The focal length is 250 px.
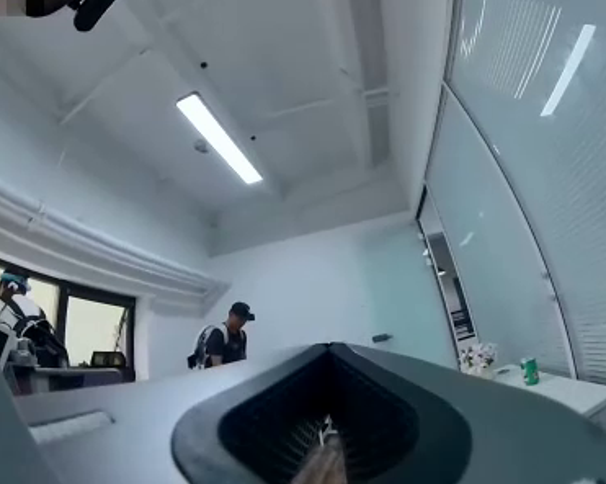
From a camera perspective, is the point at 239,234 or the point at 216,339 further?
the point at 239,234

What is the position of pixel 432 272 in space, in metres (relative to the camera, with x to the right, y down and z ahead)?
(1.543, 0.386, 2.720)

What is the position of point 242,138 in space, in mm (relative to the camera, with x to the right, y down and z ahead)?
(-718, -1187, 2691)

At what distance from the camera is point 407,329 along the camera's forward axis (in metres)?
2.624

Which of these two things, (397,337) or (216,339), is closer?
(216,339)

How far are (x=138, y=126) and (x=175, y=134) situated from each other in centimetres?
43.3

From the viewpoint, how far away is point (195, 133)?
2.590 metres

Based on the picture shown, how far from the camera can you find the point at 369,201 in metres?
3.354

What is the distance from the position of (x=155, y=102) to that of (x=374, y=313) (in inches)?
131.01

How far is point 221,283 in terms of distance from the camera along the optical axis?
3.496 meters

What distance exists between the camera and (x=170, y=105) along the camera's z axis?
86.65 inches

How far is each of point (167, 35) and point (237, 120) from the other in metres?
1.221

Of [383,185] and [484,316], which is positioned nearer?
[484,316]

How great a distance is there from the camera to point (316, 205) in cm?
359.8

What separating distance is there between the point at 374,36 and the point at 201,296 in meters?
3.992

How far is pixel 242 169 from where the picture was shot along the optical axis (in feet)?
8.059

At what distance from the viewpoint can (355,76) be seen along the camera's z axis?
2086 millimetres

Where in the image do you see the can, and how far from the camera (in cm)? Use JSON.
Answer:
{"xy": [530, 371], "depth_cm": 70.8}
